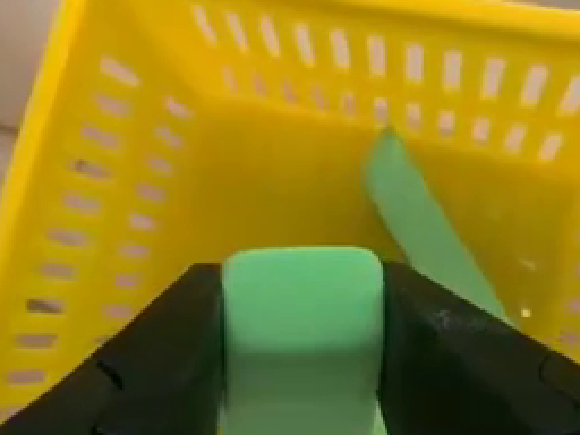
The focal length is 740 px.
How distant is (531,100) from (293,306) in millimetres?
68

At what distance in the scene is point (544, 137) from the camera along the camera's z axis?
14.8 cm

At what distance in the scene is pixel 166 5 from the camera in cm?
13.9

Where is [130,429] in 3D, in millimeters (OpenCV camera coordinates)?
(-14, 18, 62)

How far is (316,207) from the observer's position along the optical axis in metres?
0.172

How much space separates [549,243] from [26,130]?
0.109 m

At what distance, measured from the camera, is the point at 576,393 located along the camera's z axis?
0.230ft

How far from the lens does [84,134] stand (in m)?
0.140

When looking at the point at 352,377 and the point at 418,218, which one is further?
the point at 418,218

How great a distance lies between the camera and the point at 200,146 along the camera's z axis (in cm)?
17.6

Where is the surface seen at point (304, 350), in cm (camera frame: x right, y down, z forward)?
(0.2, 1.7, 9.6)

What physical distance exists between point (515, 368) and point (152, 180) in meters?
0.107

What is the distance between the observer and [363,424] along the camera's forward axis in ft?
0.345

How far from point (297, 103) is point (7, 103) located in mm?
83

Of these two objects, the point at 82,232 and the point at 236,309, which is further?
the point at 82,232

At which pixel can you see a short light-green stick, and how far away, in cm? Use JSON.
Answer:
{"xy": [300, 343], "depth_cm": 9.5}

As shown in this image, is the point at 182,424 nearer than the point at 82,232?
Yes

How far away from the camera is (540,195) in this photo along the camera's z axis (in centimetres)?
16.2
